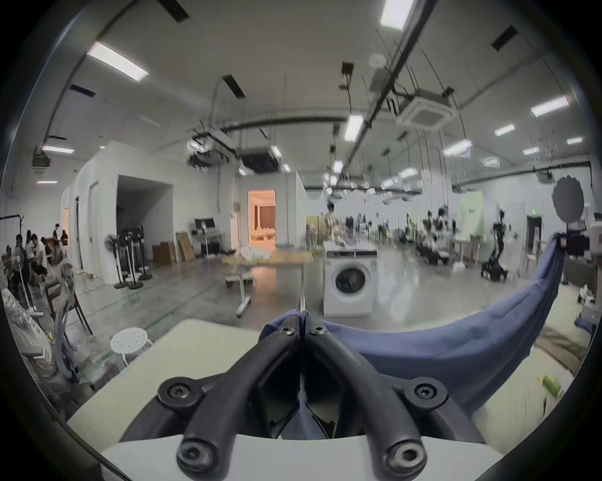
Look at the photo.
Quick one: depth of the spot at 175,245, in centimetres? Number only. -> 442
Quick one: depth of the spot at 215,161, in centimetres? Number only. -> 554
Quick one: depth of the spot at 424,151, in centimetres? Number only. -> 561
